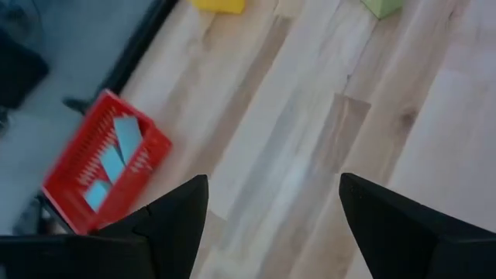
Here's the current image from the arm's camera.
Please say if the light blue block at pixel 95,196 is on the left or right of the tool. left
Please tell me if, in the camera image, the end effector must shift up or down to be aimed at the light blue block at pixel 95,196. down
How much more must the gripper move forward for its fingers to be level with the light blue block at pixel 95,196? approximately 7 inches
